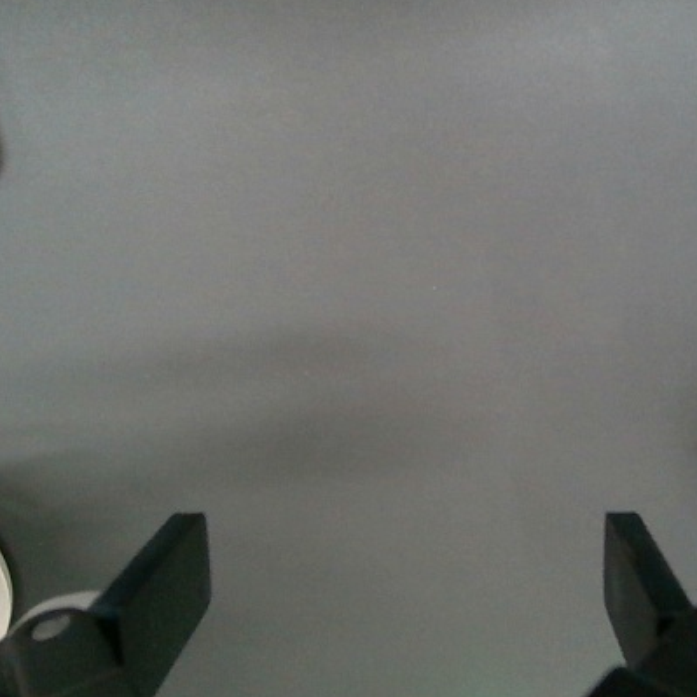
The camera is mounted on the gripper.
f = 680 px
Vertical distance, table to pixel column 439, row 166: 0.0in
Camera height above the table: 20.1in
